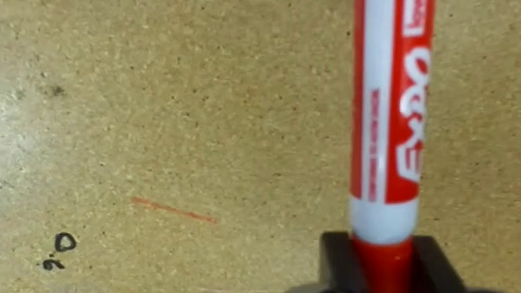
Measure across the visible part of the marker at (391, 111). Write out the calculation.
Actual span ≈ 1.7 cm
Edge pixels: (353, 109), (425, 114)
Span in pixels = √((425 - 353)² + (114 - 109)²) = 72 px
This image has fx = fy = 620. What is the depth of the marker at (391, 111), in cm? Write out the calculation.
Distance from the camera = focal length × actual span / span in pixels = 620 × 1.7 / 72 = 14.6 cm
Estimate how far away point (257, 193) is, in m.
0.370
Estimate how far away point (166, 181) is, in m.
0.360
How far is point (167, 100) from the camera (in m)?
0.338
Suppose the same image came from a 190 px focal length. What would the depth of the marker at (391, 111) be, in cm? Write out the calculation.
Distance from the camera = focal length × actual span / span in pixels = 190 × 1.7 / 72 = 4.5 cm
